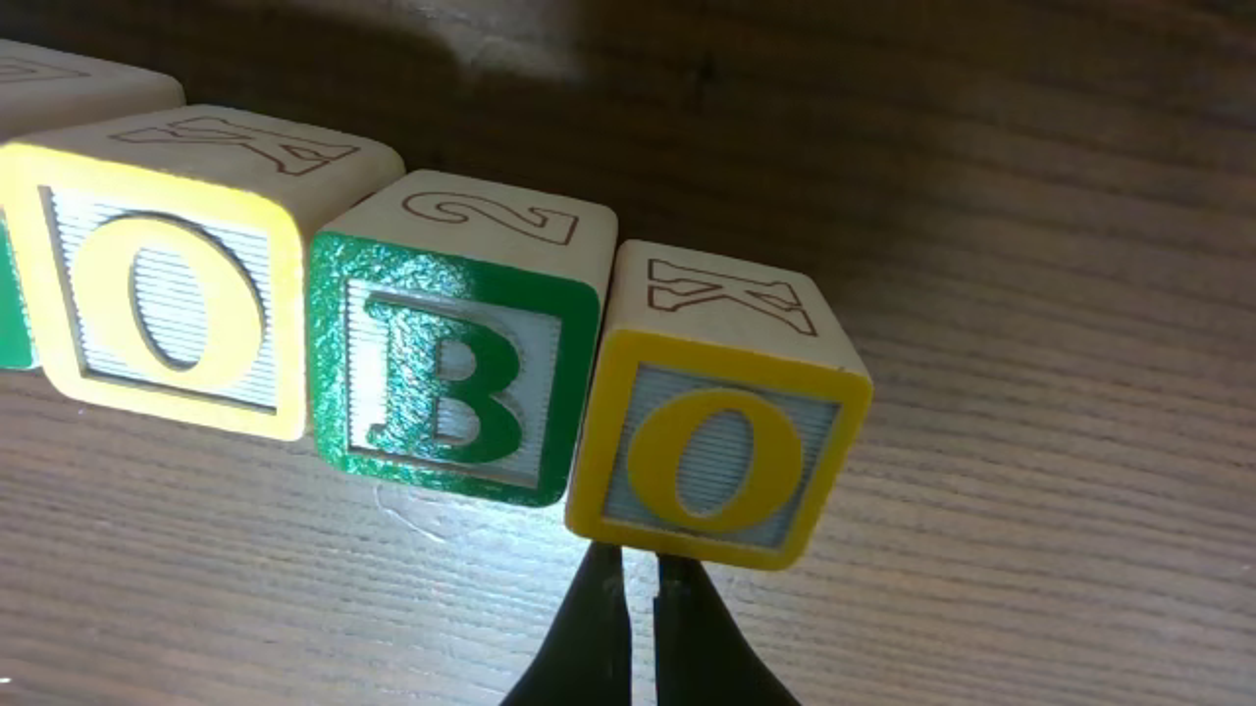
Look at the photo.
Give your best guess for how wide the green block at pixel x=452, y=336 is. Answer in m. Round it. My estimate is 0.03 m.
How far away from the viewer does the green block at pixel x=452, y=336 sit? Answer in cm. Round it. The depth is 7 cm.
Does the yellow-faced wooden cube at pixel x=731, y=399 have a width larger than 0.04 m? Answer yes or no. no
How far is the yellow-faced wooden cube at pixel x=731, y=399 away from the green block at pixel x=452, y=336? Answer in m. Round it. Estimated: 0.03 m.
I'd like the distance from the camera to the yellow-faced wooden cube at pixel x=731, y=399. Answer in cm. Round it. 7 cm or so.
